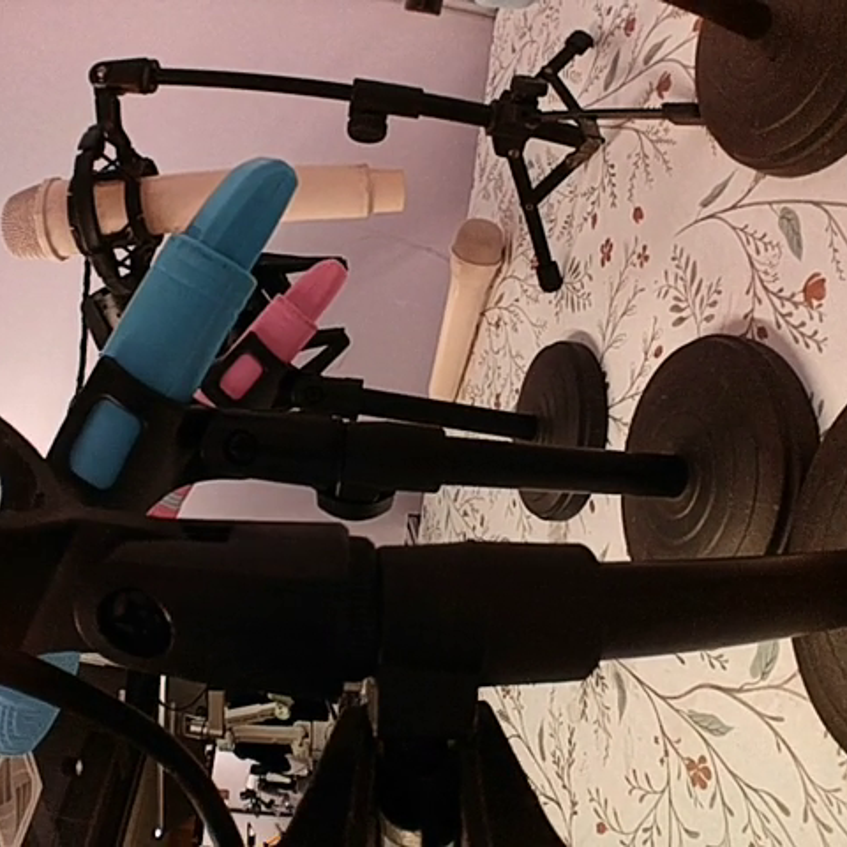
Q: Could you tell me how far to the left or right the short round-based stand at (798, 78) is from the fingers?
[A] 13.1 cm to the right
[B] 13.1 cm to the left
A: A
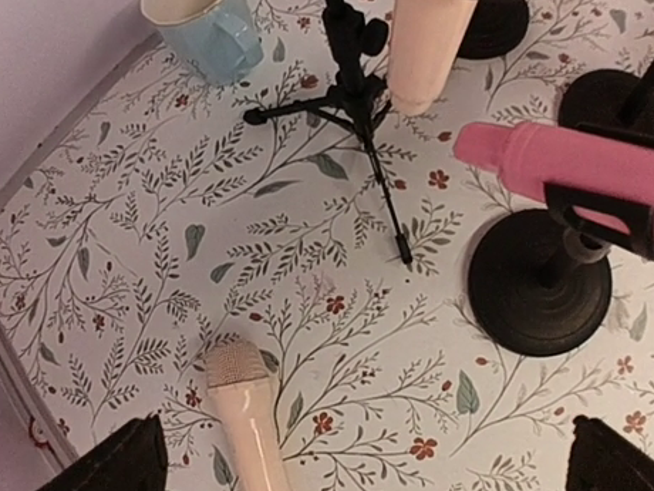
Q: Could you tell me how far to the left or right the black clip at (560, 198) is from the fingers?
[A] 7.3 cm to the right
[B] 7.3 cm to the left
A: A
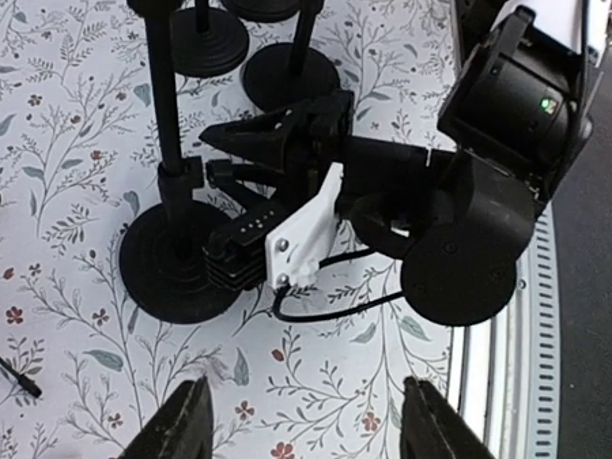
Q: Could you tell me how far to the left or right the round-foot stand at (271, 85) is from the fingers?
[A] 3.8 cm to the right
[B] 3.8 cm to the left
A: B
